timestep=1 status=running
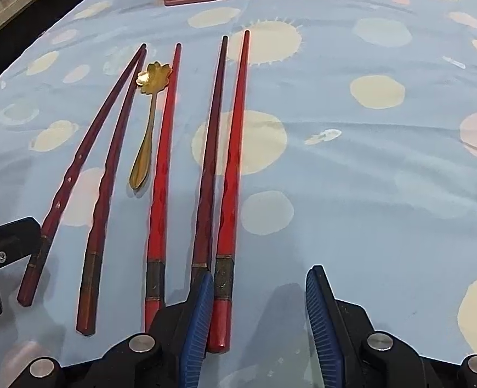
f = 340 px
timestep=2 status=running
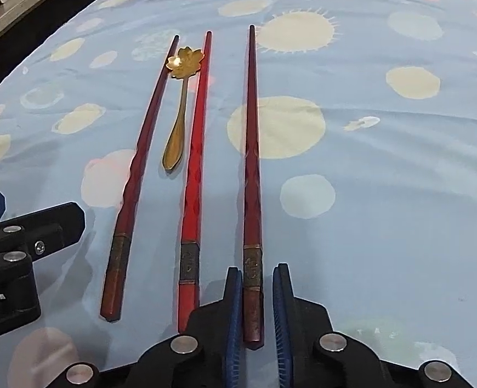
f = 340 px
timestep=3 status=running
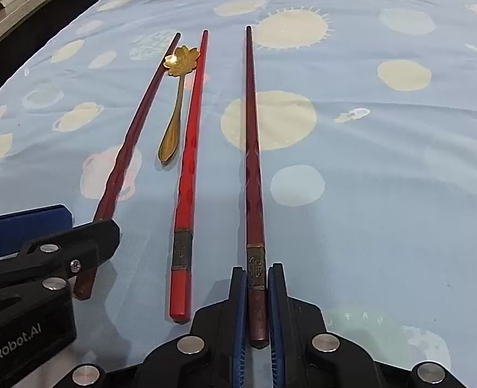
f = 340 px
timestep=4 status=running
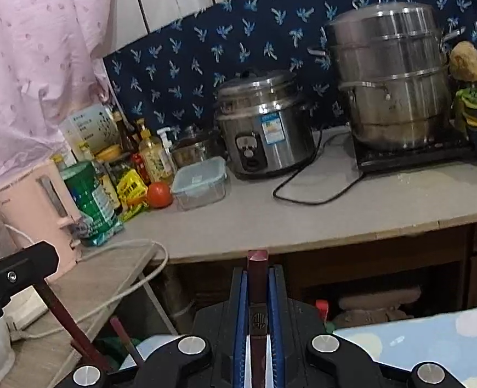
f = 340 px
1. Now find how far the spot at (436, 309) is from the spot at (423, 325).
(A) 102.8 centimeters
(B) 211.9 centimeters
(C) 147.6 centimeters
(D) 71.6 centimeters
(D)
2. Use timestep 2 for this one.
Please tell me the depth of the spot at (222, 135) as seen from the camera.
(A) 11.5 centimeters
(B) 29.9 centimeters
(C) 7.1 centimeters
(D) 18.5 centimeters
(D)
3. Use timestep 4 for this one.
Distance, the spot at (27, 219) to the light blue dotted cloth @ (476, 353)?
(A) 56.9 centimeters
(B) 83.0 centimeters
(B)
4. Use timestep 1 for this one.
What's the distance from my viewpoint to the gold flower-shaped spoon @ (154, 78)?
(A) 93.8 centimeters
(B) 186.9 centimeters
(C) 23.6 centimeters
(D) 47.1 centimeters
(C)
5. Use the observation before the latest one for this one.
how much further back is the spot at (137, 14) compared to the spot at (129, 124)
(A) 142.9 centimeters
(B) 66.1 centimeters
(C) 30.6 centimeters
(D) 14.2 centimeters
(D)
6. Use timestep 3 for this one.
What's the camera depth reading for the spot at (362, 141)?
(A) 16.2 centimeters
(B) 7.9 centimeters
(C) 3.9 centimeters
(A)
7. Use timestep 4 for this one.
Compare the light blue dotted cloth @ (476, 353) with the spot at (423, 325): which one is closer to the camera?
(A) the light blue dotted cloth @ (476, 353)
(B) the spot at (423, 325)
(A)
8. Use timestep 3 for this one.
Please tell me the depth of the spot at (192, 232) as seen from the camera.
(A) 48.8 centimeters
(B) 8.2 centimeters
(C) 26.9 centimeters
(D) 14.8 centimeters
(D)
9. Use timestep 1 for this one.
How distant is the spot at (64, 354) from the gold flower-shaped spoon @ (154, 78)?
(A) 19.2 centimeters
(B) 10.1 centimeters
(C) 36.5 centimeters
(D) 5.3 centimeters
(A)
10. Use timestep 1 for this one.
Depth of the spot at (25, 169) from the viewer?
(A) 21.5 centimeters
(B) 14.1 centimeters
(A)
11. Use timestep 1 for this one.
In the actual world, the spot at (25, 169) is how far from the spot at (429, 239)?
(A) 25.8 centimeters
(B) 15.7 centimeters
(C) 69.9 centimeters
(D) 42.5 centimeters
(A)
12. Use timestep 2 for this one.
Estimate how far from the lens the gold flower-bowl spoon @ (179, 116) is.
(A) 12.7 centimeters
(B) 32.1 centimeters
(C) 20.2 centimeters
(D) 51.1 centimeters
(C)
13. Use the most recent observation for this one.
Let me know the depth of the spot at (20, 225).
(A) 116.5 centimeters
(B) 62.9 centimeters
(B)
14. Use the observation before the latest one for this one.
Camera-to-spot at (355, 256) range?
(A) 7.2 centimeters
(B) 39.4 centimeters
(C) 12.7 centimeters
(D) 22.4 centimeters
(C)
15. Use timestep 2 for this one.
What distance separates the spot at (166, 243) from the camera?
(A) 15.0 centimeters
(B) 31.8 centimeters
(A)
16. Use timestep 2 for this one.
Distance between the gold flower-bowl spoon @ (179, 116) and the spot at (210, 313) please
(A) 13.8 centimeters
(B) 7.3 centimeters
(A)
